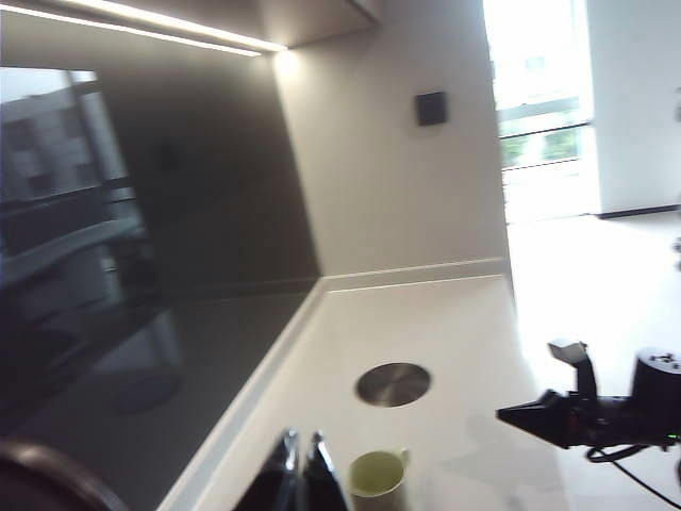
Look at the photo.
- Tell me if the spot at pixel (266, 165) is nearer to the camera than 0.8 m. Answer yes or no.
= No
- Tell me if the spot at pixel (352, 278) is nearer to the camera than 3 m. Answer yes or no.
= Yes
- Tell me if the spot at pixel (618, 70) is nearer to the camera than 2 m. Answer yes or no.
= No
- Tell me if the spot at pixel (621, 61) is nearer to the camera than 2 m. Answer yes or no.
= No
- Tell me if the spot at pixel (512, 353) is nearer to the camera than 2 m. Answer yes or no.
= Yes
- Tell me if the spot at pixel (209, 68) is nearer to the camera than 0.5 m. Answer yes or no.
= No
